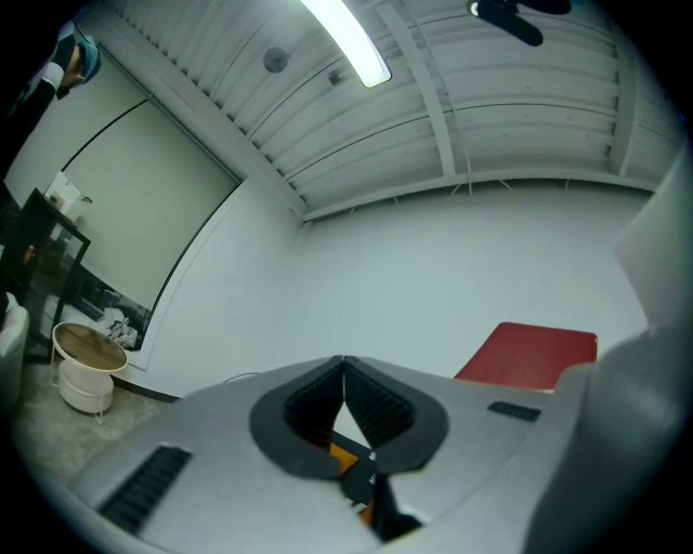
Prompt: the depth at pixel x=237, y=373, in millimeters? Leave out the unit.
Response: 1454

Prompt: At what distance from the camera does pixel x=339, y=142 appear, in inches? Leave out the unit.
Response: 55.7

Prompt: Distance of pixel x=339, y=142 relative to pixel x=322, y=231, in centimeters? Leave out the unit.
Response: 110.6

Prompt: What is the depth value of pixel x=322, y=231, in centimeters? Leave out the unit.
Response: 215.5

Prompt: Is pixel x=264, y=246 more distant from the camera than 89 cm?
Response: Yes.

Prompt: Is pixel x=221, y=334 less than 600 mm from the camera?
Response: No.

